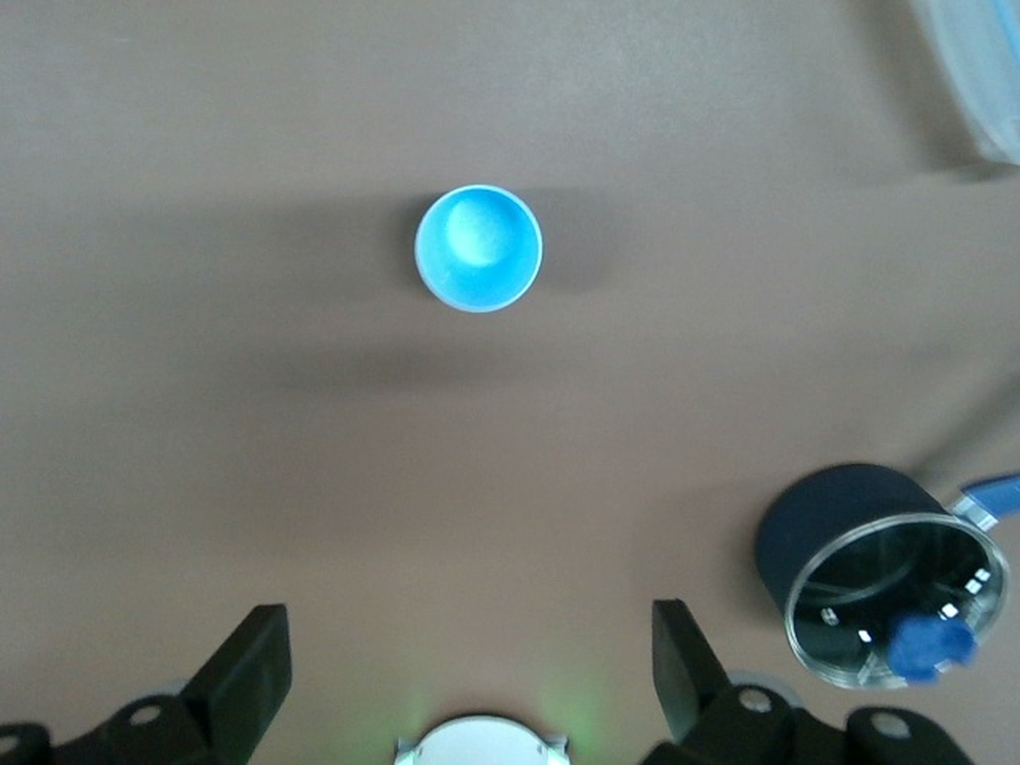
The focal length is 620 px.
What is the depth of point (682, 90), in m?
0.41
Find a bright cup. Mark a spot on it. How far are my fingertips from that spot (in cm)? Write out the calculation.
Where the fingertips would meet: pixel (473, 609), depth ≈ 16.4 cm
Bright cup: pixel (480, 235), depth ≈ 43.5 cm
Ahead = object depth - fingertip depth = 43.5 - 16.4 = 27.1 cm
Right of the fingertips ≈ -1.3 cm
Down from the fingertips ≈ -16.5 cm
Total distance = √(ahead² + right² + down²) = √(27.1² + (-1.3)² + (-16.5)²) = 31.8 cm
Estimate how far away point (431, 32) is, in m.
0.40
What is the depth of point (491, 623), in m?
0.59
